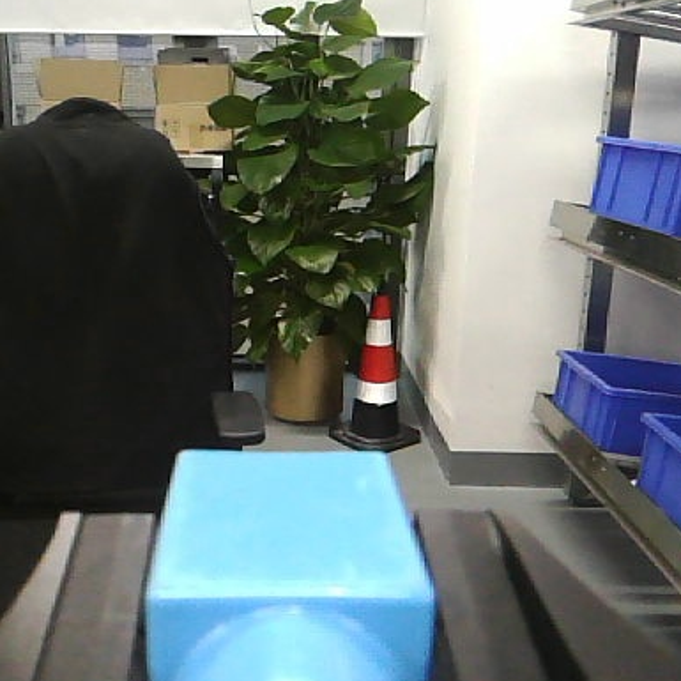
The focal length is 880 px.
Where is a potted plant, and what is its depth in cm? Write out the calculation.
Location: (308, 156)
Endpoints: (307, 3), (344, 370)
Span in pixels = √((344 - 307)² + (370 - 3)²) = 369 px
Real span ≈ 127.1 cm
Distance from the camera = focal length · real span / span in pixels = 880 · 127.1 / 369 = 303.1 cm
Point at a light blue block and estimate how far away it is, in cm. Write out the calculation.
Location: (290, 650)
Endpoints: (145, 621), (436, 621)
Span in pixels = 436 - 145 = 291 px
Real span ≈ 2.8 cm
Distance from the camera = focal length · real span / span in pixels = 880 · 2.8 / 291 = 8.5 cm
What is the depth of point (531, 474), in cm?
272.5
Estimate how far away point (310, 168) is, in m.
2.93
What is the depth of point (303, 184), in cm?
292.6
